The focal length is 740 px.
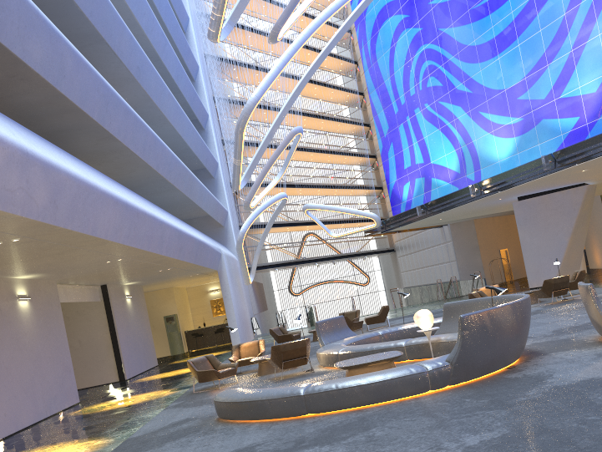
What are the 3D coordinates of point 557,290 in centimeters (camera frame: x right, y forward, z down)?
(752, 2149, 188)

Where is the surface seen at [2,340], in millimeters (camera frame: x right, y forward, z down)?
(-6549, 16187, 2510)

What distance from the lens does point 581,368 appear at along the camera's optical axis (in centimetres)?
974

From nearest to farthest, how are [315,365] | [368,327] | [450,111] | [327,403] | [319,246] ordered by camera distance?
[327,403]
[315,365]
[368,327]
[450,111]
[319,246]

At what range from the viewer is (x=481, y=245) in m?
45.8

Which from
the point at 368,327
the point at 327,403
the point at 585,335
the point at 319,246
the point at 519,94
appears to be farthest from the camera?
the point at 319,246

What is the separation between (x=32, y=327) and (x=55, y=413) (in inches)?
88.7

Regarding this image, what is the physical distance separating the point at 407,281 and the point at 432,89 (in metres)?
24.9

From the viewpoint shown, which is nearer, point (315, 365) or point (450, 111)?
point (315, 365)

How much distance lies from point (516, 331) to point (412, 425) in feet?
11.2

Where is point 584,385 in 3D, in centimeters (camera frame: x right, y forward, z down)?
(333, 853, 187)

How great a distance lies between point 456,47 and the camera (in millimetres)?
32567

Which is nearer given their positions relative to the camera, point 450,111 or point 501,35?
point 501,35

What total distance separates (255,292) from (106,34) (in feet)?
97.5

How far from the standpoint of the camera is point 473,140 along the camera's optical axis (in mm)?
32325

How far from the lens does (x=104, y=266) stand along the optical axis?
1954cm

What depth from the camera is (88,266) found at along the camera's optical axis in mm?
18666

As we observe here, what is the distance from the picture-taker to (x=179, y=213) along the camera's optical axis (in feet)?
118

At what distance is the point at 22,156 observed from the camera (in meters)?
9.58

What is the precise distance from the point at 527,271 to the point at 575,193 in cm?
392

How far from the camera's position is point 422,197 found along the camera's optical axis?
37502 millimetres

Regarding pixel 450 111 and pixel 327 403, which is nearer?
pixel 327 403

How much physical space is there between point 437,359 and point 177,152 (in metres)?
25.5
